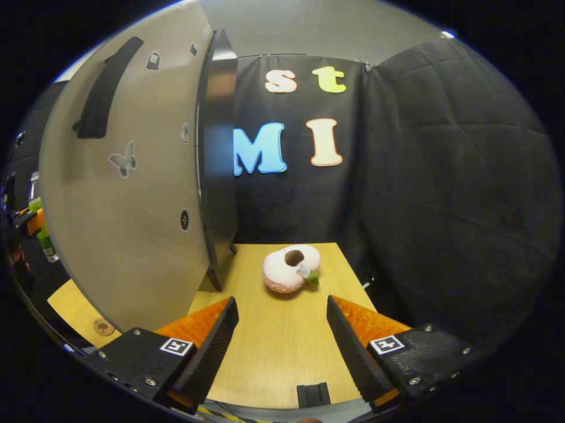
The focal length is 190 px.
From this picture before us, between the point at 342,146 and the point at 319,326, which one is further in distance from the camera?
the point at 342,146

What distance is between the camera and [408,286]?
58.6cm

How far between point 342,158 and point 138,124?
2.802 ft

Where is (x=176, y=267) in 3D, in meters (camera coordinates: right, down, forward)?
(-0.175, 0.104, 0.262)

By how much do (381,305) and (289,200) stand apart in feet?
2.476

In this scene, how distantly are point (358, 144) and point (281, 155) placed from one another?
1.307 feet

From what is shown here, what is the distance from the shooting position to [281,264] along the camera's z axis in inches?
18.57

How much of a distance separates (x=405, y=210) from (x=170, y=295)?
0.802 metres

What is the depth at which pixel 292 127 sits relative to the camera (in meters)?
0.836

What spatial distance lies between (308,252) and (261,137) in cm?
64.7

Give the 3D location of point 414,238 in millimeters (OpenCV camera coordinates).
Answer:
(515, 117, 592)

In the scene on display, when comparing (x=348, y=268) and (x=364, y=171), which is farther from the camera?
(x=364, y=171)

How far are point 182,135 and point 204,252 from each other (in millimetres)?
296

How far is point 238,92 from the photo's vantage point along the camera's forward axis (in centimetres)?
82.9

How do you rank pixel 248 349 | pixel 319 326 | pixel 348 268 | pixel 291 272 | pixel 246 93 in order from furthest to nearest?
pixel 246 93, pixel 348 268, pixel 291 272, pixel 319 326, pixel 248 349

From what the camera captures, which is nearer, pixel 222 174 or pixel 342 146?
pixel 222 174

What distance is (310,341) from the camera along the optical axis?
31.4 centimetres

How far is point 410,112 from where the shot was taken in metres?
0.542

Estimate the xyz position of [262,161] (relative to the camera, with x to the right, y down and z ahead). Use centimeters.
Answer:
(-9.1, -26.5, 83.6)

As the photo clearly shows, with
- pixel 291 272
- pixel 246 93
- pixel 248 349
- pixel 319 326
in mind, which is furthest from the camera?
pixel 246 93

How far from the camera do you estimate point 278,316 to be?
39.3 centimetres

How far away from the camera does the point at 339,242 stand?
91.9 centimetres

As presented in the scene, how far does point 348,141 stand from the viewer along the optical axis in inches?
32.92
